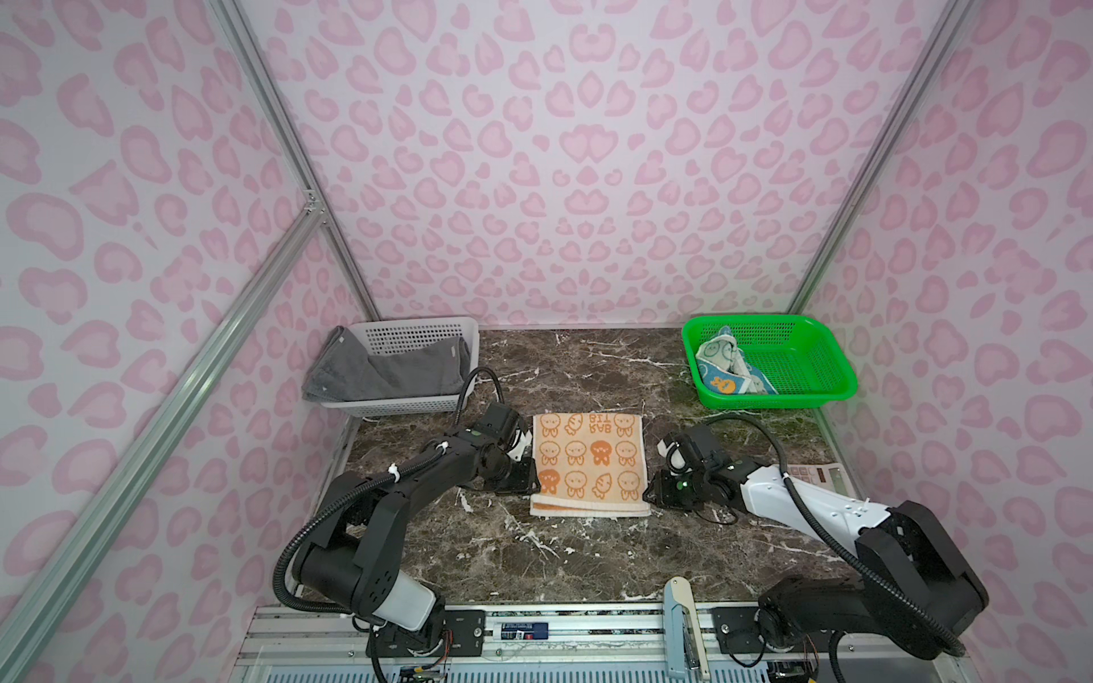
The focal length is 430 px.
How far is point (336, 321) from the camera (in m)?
1.067
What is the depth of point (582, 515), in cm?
88.3
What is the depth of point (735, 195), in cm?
97.2
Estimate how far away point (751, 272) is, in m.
1.134
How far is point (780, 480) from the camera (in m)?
0.591
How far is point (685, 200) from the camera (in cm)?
98.3
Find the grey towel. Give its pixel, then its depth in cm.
(340, 370), 97.7 cm
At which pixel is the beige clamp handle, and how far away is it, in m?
(678, 595), 0.756 m
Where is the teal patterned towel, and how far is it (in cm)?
(723, 369), 106.2 cm
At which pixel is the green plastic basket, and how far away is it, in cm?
(807, 367), 112.3 cm
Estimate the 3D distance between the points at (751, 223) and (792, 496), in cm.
72.2
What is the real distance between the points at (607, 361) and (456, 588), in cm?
64.4
